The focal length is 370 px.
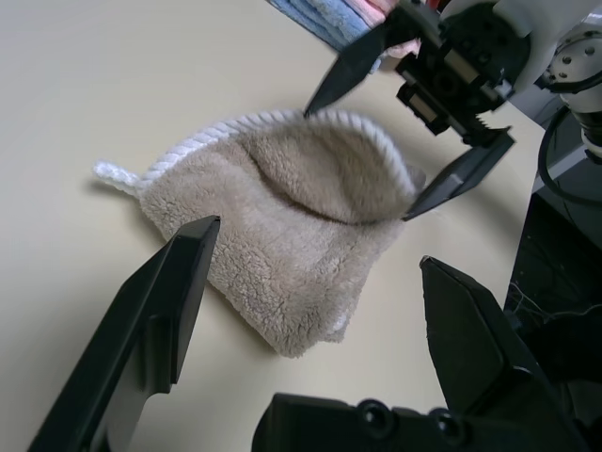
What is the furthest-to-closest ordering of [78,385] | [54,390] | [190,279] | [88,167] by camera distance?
1. [88,167]
2. [54,390]
3. [190,279]
4. [78,385]

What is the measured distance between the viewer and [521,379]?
0.081m

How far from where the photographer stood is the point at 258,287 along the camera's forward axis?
212 millimetres

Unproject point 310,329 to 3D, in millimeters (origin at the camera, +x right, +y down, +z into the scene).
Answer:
(5, 55, 202)

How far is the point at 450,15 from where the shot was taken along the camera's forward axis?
213 millimetres

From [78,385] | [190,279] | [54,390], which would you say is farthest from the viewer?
[54,390]

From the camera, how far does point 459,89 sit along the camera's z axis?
21.7 centimetres

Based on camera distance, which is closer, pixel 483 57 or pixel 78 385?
pixel 78 385

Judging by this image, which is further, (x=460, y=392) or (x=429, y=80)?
(x=429, y=80)

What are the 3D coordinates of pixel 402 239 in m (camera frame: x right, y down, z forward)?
(0.086, 0.009, 0.319)

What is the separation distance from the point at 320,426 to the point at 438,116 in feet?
0.725

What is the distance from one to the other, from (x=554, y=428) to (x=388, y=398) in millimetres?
174

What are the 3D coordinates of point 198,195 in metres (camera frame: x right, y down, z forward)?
(-0.062, -0.020, 0.223)

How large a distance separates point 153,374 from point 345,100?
0.383m

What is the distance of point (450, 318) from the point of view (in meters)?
0.107

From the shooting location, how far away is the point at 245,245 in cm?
22.2

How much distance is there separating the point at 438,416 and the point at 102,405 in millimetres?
56

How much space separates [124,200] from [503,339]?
234mm

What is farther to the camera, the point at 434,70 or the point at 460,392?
the point at 434,70

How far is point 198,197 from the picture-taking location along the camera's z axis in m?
0.223

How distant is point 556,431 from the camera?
0.072 m

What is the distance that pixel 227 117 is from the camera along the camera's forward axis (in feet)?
1.062
